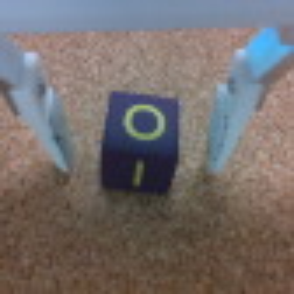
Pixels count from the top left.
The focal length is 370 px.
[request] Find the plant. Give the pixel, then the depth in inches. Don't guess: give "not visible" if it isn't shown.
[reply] not visible
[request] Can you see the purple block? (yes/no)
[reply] yes
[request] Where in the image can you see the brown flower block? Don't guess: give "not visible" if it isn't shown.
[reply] not visible
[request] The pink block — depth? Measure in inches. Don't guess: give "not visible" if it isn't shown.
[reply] not visible
